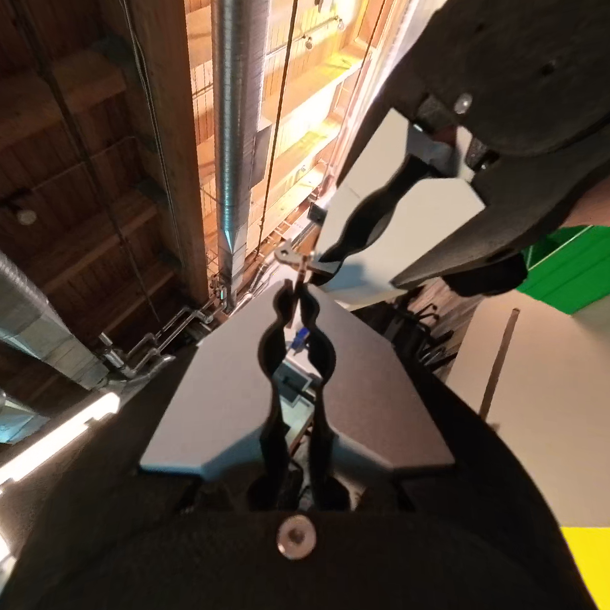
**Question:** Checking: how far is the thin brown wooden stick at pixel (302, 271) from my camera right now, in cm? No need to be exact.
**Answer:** 15 centimeters.

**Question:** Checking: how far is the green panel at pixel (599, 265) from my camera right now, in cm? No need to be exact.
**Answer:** 44 centimeters.

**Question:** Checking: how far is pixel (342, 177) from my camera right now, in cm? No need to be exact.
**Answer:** 15 centimeters.

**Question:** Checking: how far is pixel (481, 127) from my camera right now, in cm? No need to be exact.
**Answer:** 10 centimeters.

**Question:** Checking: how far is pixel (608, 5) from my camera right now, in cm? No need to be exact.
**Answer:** 8 centimeters.

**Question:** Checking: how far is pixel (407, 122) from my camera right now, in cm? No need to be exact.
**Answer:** 13 centimeters.

